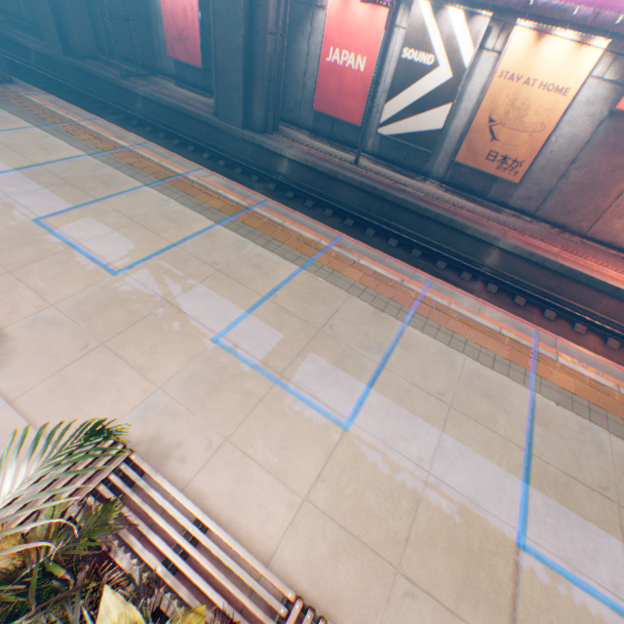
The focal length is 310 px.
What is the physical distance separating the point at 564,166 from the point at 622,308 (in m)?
5.64

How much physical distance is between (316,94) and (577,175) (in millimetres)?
11331

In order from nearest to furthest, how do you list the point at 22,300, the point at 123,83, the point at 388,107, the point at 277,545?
the point at 277,545
the point at 22,300
the point at 388,107
the point at 123,83

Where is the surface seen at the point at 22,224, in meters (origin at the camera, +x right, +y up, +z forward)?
(-7.14, 2.15, 7.70)

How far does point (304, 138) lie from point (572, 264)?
13016 mm

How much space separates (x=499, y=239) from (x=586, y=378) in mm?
6278

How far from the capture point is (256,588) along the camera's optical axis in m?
3.35

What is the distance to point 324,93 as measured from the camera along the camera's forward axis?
14.3 meters

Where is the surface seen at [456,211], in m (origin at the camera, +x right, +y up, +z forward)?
(5.99, 4.18, 12.91)

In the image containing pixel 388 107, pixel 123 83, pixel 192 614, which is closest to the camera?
pixel 192 614

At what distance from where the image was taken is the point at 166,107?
17.0m

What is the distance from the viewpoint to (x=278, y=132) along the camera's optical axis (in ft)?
51.8

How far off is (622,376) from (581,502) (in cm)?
421

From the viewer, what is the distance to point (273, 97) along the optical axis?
47.1 ft

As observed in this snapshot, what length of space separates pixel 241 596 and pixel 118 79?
24.0 meters

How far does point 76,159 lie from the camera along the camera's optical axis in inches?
410

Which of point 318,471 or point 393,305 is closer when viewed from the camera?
point 318,471

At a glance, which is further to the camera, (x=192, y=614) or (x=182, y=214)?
(x=182, y=214)

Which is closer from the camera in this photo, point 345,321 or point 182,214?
point 345,321

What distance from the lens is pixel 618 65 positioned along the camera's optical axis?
9836 millimetres

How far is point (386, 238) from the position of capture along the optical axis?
42.1 feet

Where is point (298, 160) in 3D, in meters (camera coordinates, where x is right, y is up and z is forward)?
(-0.61, 7.02, 14.45)

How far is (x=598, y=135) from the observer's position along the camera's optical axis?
10.9 m
